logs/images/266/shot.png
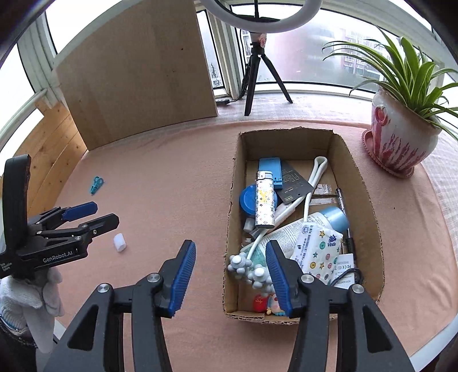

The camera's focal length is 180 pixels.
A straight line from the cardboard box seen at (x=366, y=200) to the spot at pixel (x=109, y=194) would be 0.485 m long.
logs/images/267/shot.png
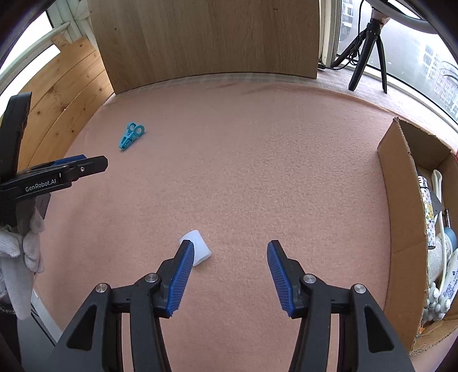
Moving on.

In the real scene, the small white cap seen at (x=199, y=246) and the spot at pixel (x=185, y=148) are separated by 0.134 m, point to point.
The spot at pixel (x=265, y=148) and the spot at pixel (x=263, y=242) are 0.112 m apart.
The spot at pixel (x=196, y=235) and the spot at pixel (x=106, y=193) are 0.168 m apart.
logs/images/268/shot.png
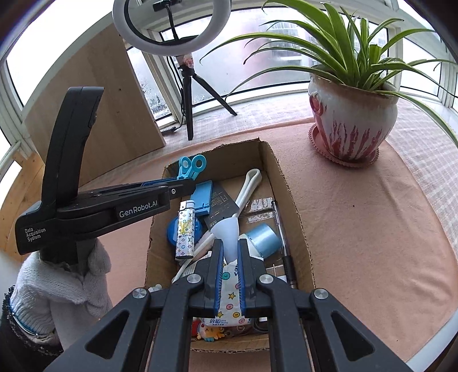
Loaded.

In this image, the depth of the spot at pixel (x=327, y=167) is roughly 0.274 m.
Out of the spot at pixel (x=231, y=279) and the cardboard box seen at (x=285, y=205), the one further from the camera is the cardboard box seen at (x=285, y=205).
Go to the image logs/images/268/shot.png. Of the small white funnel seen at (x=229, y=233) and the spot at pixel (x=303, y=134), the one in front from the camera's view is the small white funnel seen at (x=229, y=233).
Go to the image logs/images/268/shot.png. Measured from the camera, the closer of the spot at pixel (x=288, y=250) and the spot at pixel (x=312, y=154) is the spot at pixel (x=288, y=250).
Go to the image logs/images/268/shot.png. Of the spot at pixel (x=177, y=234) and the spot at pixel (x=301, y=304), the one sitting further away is the spot at pixel (x=177, y=234).
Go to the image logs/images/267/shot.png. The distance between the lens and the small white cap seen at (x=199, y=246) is 0.151 m.
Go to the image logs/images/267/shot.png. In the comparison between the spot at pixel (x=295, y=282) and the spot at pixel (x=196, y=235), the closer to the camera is the spot at pixel (x=295, y=282).
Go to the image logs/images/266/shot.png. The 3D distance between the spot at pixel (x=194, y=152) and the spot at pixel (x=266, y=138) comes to 0.160 m.
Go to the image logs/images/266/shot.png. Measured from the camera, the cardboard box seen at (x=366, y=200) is 0.169 m away.
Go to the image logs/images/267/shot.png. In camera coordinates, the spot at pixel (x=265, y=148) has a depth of 0.209 m.
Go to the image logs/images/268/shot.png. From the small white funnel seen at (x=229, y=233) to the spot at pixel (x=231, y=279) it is 0.043 m.
